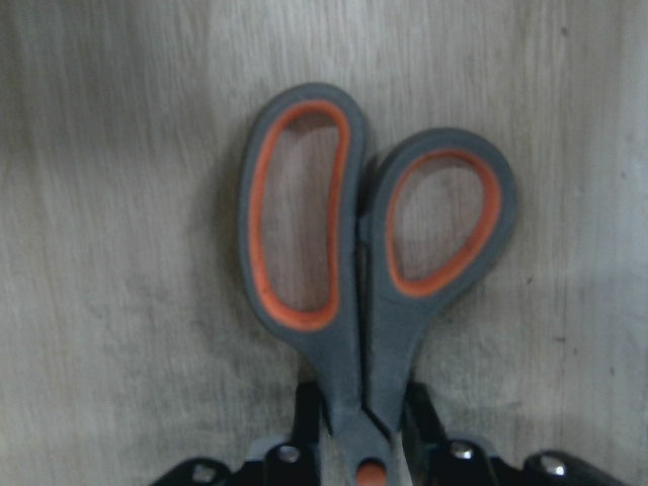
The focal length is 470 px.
Question: how far sideways is the handle near [401, 304] from the tool tip
Answer: 10 millimetres right or so.

Question: Using the camera on my hand, how far up or down is the handle near [401, 304] from where I point?
Answer: That's 43 millimetres up, gripper frame.

